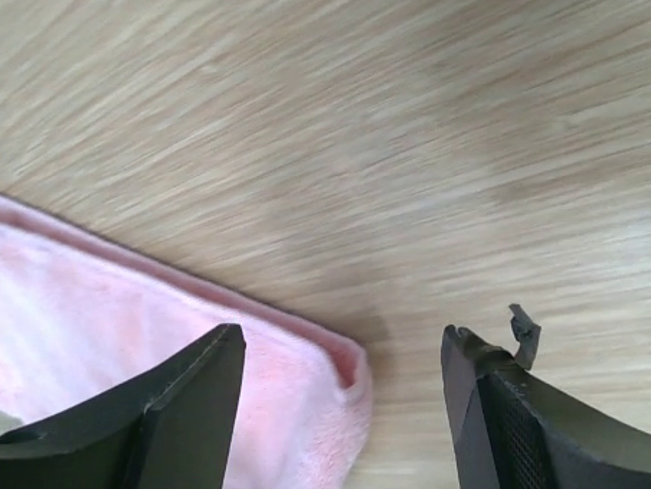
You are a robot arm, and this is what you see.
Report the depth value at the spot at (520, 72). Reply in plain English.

Seen from the camera, the spot at (520, 72) lies at a depth of 160 mm.

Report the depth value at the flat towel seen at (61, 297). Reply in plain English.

Seen from the camera, the flat towel seen at (61, 297) lies at a depth of 331 mm.

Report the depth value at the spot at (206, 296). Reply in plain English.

Seen from the camera, the spot at (206, 296) lies at a depth of 274 mm.

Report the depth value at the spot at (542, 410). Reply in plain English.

Seen from the camera, the spot at (542, 410) lies at a depth of 85 mm.

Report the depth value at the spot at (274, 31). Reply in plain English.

Seen from the camera, the spot at (274, 31) lies at a depth of 191 mm.

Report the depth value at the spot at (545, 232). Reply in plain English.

Seen from the camera, the spot at (545, 232) lies at a depth of 180 mm.

